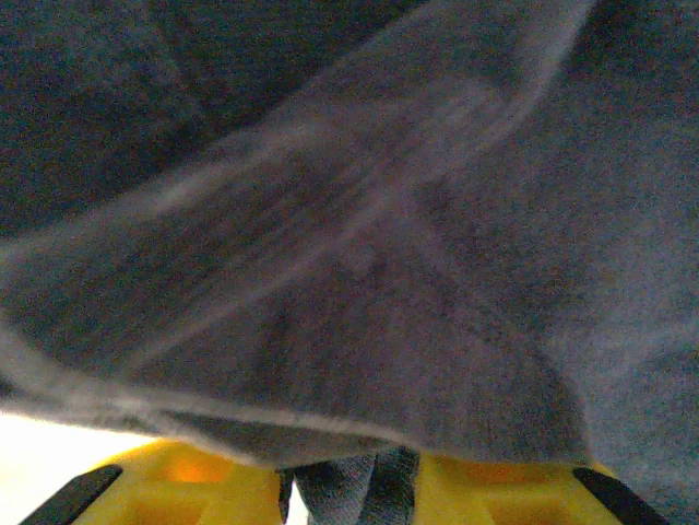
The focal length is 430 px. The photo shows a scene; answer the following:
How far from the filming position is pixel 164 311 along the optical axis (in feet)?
0.21

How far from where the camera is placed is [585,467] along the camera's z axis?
0.06 m

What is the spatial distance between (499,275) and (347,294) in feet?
0.11

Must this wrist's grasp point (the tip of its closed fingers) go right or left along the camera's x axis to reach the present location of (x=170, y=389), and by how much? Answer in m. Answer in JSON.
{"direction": "left", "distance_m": 0.025}

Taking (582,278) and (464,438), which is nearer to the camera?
(464,438)

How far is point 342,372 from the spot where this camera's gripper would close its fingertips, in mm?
29

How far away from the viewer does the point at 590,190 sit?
87 mm

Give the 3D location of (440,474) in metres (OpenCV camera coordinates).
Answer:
(0.015, 0.031, 0.064)

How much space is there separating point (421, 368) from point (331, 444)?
20 mm

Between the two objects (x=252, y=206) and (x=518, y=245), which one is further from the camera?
(x=518, y=245)

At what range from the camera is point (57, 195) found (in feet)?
0.20

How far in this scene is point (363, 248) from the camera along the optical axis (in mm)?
76

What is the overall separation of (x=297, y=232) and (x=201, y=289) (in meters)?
0.02

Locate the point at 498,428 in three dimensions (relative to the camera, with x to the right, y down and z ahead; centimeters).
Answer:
(2.7, 2.8, 7.3)

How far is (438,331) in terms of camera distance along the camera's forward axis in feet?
0.26

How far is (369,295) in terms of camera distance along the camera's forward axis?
2.97 inches

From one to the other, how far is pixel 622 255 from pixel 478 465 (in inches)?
2.27

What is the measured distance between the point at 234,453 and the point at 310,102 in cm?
5.6

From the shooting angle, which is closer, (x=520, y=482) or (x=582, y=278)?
(x=520, y=482)

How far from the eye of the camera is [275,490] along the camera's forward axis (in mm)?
76

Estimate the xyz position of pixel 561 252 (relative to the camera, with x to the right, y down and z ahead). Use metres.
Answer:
(0.046, -0.003, 0.090)

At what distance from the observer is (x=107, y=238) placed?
0.202ft

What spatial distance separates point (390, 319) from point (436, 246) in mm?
17

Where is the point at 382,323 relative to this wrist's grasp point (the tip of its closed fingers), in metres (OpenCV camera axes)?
(0.006, -0.024, -0.019)
